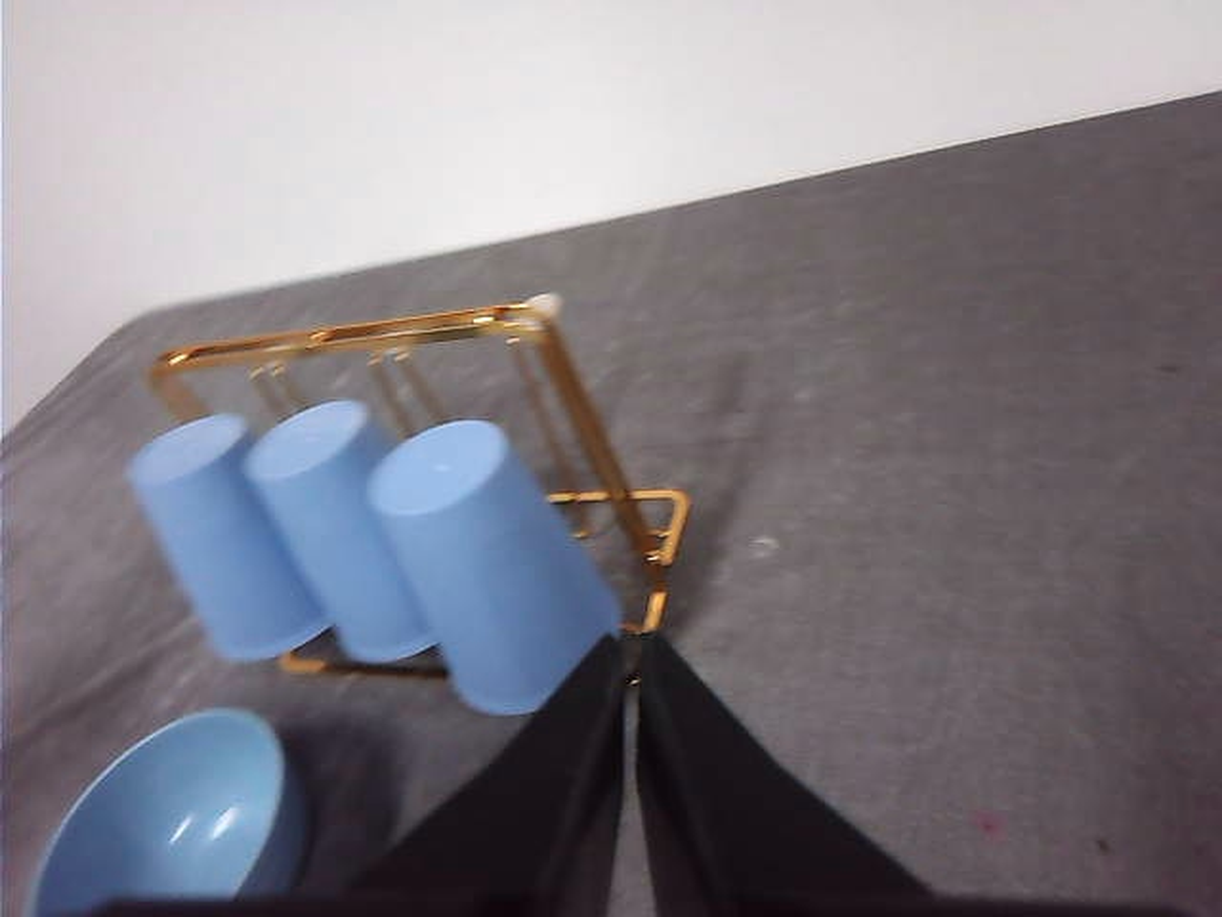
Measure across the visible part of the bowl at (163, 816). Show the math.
Actual size ≈ 11.2 cm
Opposite edges: (61, 821), (304, 795)
Size in the image = √((304 − 61)² + (821 − 795)²) = 244 px
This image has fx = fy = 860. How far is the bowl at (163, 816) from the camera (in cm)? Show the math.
Depth = focal length × actual size / size in the image = 860 × 11.2 / 244 = 39.5 cm
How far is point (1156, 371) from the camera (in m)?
0.433
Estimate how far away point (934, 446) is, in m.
0.448
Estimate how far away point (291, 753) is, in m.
0.449
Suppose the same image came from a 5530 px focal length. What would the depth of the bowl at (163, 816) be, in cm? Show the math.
Depth = focal length × actual size / size in the image = 5530 × 11.2 / 244 = 253.8 cm
